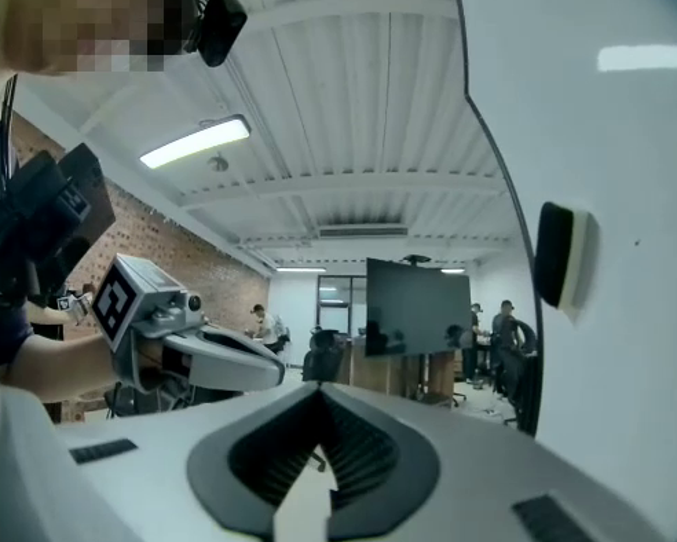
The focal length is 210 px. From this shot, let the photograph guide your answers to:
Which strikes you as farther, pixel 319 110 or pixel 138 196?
pixel 138 196

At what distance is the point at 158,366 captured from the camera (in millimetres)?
142

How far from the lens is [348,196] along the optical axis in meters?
2.789

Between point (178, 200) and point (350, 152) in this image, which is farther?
point (178, 200)

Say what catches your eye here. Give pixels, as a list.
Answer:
- black eraser (562, 255)

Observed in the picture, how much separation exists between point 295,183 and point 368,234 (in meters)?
1.352

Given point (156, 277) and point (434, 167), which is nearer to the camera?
point (156, 277)

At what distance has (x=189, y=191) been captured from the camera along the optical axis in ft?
8.174

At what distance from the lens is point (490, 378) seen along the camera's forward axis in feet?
11.438

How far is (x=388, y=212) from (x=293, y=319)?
2.956 m

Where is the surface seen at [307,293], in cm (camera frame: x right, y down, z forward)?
(-68.2, 50.3, 452.1)

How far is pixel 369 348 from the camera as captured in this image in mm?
1357

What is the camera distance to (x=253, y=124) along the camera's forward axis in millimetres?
1601

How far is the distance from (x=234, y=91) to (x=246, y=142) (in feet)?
1.912

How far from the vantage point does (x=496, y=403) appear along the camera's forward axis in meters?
2.423

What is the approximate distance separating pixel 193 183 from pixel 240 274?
2.328 metres

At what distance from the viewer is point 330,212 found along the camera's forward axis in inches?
126.55

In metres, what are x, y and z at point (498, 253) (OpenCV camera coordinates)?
(3.459, -0.380, 3.925)
